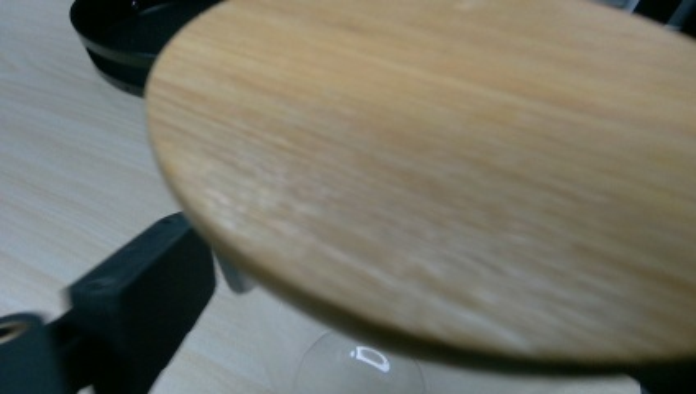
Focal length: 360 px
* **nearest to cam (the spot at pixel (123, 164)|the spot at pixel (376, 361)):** The spot at pixel (376, 361).
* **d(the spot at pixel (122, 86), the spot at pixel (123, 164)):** 9.6 cm.
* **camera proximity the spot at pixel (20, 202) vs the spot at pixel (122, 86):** The spot at pixel (20, 202).
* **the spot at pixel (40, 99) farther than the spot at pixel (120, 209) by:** 7.3 cm.
